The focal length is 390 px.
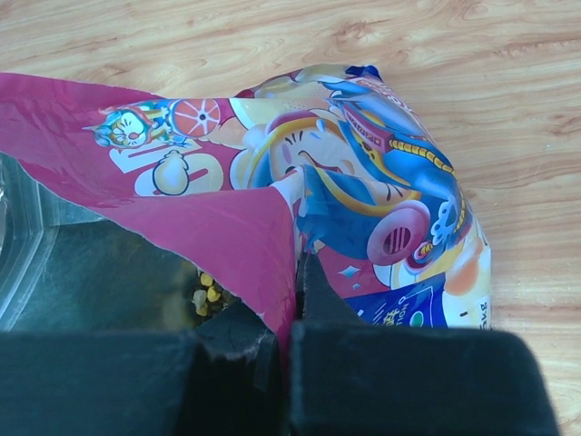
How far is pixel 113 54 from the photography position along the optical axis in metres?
0.489

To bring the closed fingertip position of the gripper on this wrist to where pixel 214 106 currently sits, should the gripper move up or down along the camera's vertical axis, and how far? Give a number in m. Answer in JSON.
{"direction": "up", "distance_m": 0.064}

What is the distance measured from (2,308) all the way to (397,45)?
0.388 meters

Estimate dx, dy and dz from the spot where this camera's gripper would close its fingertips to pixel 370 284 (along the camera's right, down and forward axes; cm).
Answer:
(3.5, 1.3, 2.4)

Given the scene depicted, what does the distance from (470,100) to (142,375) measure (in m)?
0.410

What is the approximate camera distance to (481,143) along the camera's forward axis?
1.212 feet

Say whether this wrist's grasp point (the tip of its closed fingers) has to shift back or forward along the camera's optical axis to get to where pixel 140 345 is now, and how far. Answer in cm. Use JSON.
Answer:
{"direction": "back", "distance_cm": 11.5}

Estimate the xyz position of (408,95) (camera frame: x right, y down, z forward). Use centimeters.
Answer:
(12.1, -12.4, 39.0)

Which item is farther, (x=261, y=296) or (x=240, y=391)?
(x=261, y=296)

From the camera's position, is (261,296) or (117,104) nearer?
(261,296)

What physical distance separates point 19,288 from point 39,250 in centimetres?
1.8

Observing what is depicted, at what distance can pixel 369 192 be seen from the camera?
170mm

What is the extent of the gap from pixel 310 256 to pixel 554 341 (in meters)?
0.335

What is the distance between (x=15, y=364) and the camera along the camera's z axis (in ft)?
0.113

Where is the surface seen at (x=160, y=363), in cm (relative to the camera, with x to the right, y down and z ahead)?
(-1.2, 1.3, 3.5)

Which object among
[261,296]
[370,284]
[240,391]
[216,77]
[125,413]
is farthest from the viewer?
[216,77]

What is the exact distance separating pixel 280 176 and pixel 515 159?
30.0 cm

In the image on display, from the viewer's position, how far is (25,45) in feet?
1.732

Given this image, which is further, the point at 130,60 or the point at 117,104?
the point at 130,60

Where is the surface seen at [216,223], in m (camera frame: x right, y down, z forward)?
(-0.019, 0.002, 0.104)

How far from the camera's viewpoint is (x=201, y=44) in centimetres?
45.6

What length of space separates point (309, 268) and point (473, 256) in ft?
0.502

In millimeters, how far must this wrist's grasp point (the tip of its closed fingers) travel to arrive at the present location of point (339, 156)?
56

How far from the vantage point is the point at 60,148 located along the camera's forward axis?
146 millimetres

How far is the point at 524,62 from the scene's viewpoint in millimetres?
360

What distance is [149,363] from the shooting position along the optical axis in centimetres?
3.4

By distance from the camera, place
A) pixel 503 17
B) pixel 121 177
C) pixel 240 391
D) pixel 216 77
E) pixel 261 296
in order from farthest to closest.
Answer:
pixel 216 77 → pixel 503 17 → pixel 121 177 → pixel 261 296 → pixel 240 391
